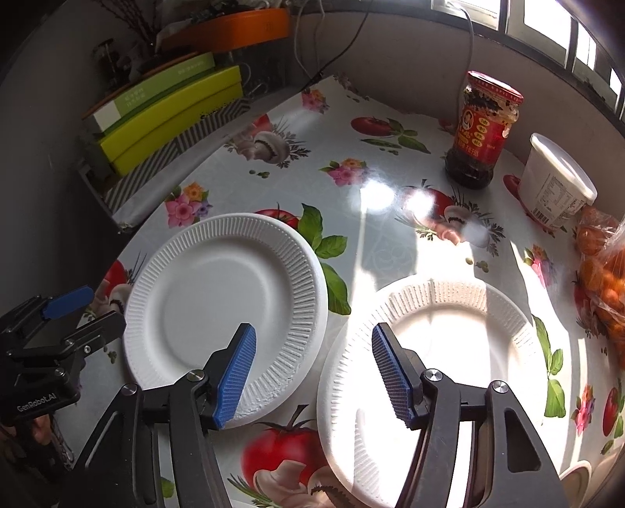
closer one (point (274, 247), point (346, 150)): Point (274, 247).
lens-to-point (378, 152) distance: 270 millimetres.
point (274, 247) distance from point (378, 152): 189 millimetres.
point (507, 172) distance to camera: 253 millimetres.
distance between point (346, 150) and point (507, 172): 254 millimetres.
